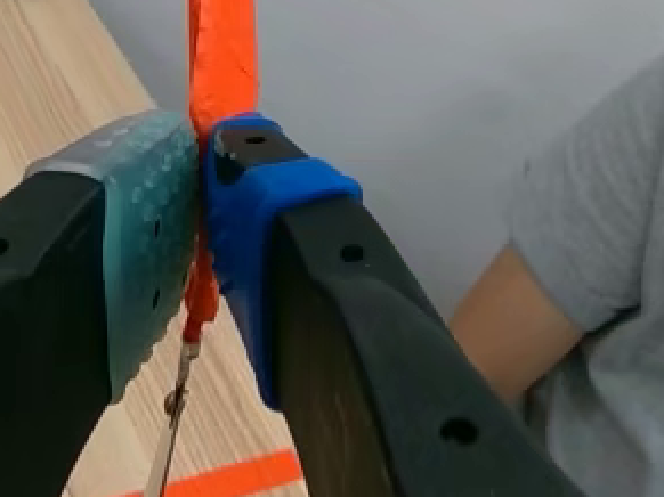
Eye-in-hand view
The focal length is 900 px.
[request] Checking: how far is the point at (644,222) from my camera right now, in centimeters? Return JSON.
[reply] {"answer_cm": 67.2}
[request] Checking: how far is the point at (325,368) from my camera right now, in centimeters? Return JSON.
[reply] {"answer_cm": 8.6}
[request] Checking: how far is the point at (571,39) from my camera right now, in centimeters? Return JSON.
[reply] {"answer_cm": 90.1}
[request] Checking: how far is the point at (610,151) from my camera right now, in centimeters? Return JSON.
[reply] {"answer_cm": 67.7}
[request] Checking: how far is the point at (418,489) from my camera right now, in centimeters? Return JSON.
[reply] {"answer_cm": 6.4}
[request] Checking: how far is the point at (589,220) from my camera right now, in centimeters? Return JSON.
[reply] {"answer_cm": 68.7}
